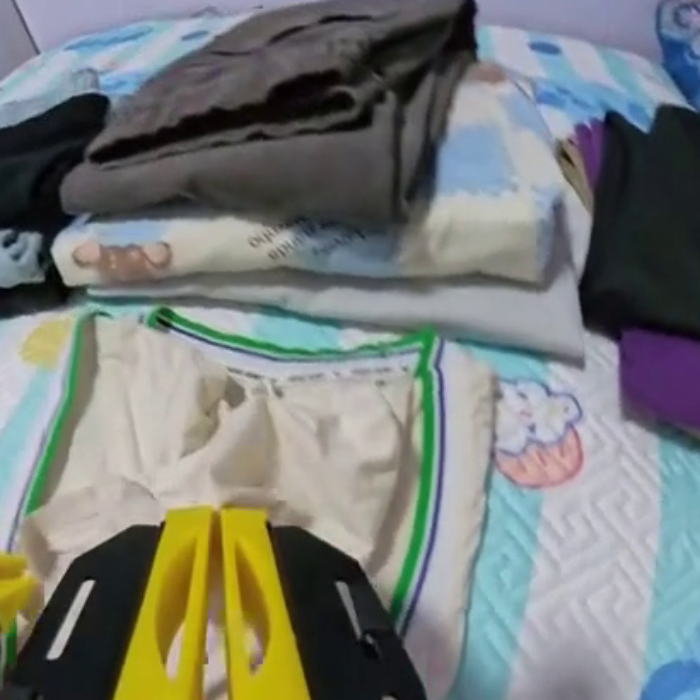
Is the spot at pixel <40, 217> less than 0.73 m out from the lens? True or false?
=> True.
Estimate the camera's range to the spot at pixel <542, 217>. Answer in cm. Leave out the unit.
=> 30.6
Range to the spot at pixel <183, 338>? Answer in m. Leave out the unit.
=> 0.361
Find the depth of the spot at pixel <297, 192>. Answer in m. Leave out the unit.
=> 0.307
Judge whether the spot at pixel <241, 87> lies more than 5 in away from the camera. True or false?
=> True.
